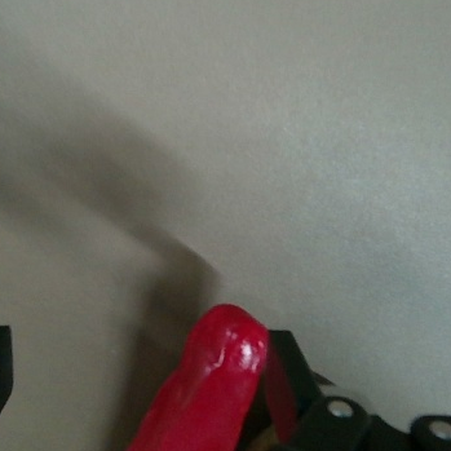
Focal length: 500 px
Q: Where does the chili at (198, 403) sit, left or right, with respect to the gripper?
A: Right.
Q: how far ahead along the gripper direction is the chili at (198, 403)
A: Roughly 16 millimeters ahead of the tips.
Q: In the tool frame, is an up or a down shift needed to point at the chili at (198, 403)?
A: Shift down.
